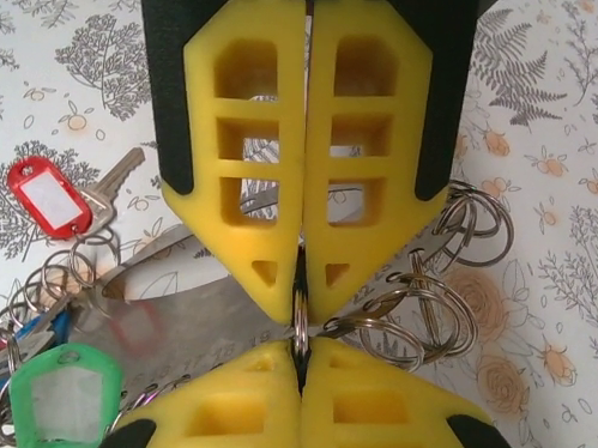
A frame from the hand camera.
- Scanning this photo from bottom to top, which do you reach first, the green key tag located at (65, 391) or the red-tagged key located at (62, 213)?
a) the red-tagged key b) the green key tag
- b)
- When rendering a z-buffer whose values increase with distance from the camera, which has the larger value, the green key tag located at (65, 391) or the red-tagged key located at (62, 213)?
a) the red-tagged key b) the green key tag
- a)
- If only the right half of the picture were kept, would the red-tagged key located at (62, 213) be cropped out?
a) yes b) no
- a)
